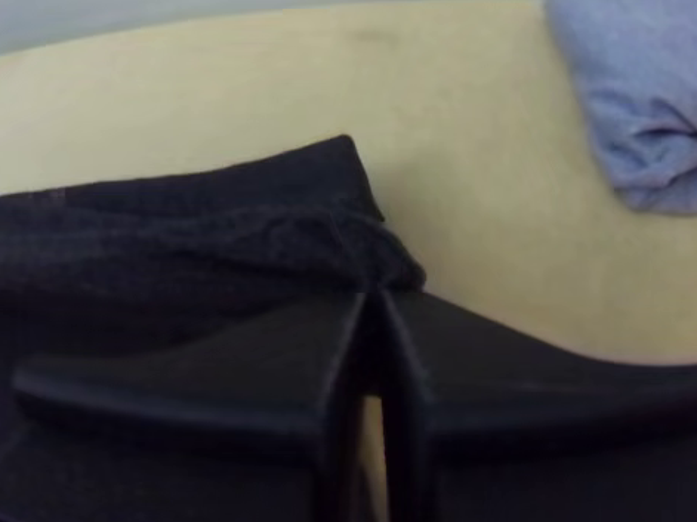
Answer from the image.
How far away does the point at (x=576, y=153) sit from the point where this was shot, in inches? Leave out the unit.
9.1
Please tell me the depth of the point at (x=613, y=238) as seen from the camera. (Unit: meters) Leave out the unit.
0.208
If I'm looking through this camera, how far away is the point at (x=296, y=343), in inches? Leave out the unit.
2.6
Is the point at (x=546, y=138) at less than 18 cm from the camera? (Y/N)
N
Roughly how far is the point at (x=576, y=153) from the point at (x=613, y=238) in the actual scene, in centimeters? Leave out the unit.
5.1
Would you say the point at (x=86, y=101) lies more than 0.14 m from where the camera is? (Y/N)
Y
